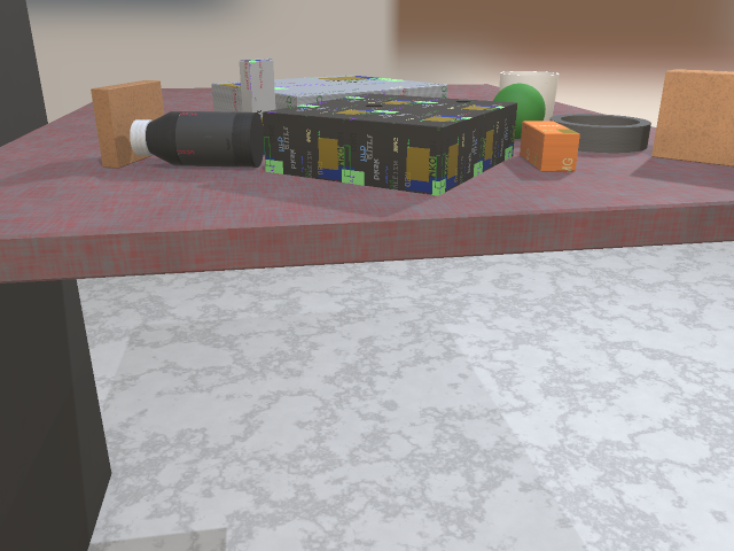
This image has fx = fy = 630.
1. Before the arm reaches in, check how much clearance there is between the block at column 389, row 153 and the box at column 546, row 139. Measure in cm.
0.7
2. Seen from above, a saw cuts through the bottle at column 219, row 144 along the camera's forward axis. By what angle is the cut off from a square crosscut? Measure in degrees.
6
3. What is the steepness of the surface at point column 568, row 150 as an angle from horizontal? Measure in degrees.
90
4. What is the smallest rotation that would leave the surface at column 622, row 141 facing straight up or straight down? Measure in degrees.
90
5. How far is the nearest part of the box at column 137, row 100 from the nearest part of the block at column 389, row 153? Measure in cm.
12.6
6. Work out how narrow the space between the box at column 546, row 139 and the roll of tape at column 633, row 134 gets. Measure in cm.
3.9
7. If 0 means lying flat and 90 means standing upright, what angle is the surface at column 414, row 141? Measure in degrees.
90
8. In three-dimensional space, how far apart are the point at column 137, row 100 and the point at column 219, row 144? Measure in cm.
10.2
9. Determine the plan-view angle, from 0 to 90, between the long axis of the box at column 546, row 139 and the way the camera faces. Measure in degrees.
2
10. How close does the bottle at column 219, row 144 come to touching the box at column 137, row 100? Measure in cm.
0.8
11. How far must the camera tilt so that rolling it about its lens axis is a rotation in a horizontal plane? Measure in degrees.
68
